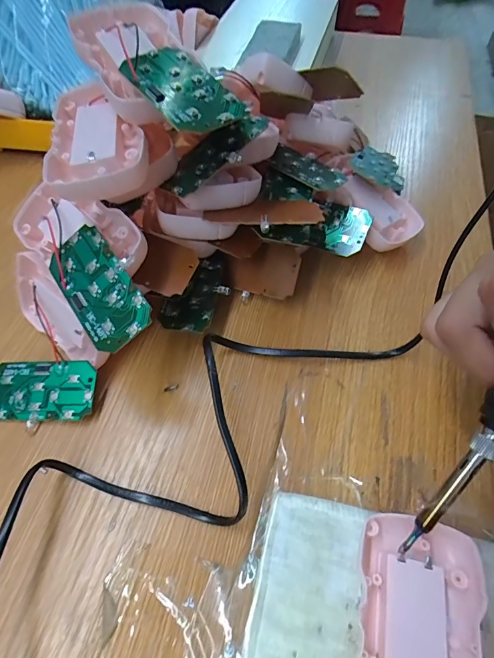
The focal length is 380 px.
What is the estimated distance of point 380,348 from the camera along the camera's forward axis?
0.263m

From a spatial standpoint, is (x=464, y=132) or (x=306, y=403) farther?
(x=464, y=132)

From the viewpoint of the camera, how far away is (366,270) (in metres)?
0.301

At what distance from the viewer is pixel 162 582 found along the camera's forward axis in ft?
0.625

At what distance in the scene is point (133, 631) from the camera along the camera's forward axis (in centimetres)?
18.0

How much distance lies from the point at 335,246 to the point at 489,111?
2273 mm

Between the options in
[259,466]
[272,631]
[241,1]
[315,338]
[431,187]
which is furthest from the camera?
[241,1]

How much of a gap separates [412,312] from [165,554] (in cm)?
22.6

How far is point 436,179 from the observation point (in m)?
0.361

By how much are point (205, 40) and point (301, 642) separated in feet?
1.909

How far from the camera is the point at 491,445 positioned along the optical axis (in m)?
0.164

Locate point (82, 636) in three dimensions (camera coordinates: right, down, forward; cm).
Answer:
(-7.8, 14.6, 18.0)

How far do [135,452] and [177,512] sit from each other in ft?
0.145

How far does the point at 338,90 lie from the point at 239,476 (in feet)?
0.901

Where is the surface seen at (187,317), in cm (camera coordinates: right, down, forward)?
(-4.1, -0.8, 26.1)

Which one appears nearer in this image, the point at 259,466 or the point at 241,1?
the point at 259,466

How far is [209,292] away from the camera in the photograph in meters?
0.271

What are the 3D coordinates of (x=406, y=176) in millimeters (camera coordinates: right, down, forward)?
(157, -151, 373)

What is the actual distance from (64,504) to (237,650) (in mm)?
116

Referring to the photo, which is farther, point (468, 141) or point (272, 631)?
point (468, 141)

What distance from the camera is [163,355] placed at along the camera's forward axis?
0.264 meters

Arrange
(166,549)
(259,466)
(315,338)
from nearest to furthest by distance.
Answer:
(166,549) → (259,466) → (315,338)

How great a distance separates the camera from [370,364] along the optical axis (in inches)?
10.10
